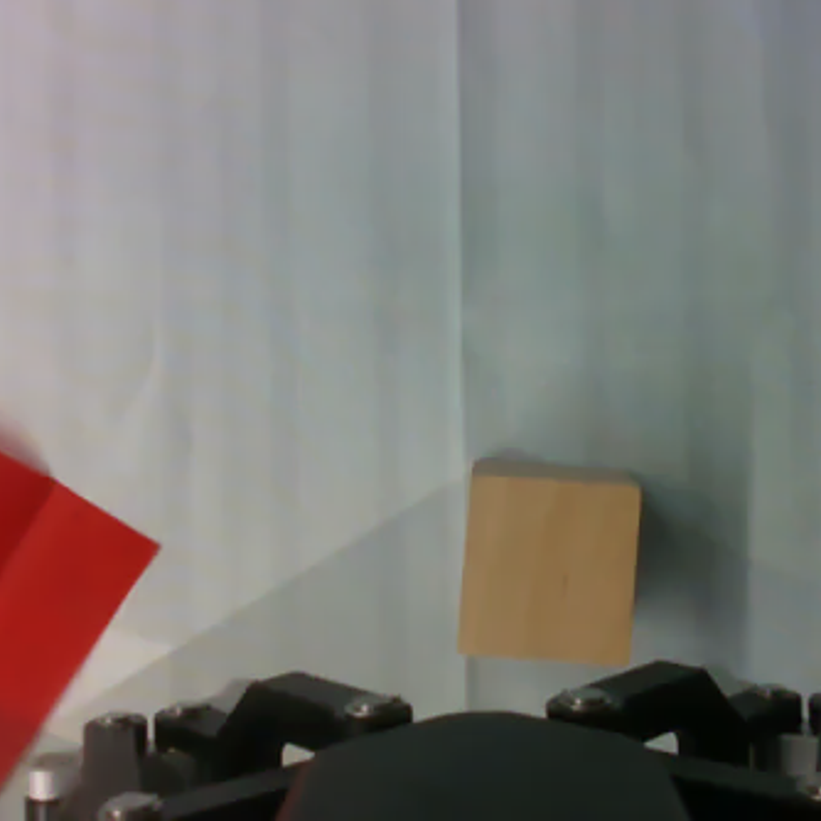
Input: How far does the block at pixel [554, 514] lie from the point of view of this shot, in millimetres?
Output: 369 millimetres
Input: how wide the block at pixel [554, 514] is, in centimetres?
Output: 5.6 centimetres
